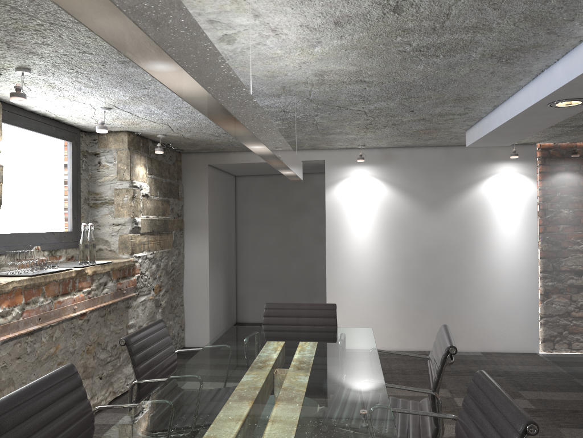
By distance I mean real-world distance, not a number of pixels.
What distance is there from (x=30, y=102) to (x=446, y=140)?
362cm

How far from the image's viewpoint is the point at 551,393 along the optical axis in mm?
3977

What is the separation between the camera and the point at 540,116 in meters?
3.16

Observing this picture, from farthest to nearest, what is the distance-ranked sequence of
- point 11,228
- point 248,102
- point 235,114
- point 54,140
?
point 54,140 → point 11,228 → point 248,102 → point 235,114

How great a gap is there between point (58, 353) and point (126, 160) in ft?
5.65

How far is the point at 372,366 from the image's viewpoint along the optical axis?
2.27 m

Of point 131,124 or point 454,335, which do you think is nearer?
point 131,124

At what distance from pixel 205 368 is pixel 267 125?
116 centimetres

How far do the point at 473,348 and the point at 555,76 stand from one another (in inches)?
136

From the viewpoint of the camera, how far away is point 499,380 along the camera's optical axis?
432 cm

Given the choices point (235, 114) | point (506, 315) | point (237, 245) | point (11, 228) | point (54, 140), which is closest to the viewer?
point (235, 114)

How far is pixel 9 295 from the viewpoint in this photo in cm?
269

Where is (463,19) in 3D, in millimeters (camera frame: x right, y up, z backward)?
(673, 780, -1972)

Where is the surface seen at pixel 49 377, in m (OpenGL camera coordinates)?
(-0.85, -0.55, -1.77)

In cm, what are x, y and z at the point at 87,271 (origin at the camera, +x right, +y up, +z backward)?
(-140, -36, -347)

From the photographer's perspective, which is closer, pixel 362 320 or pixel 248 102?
pixel 248 102

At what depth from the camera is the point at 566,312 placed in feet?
14.8

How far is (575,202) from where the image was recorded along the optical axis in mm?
4321

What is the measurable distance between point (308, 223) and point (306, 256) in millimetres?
447

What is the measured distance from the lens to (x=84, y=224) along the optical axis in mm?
3614

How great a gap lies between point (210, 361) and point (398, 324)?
3.35m

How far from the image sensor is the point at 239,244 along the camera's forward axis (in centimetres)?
692

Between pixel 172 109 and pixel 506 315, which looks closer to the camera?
pixel 172 109
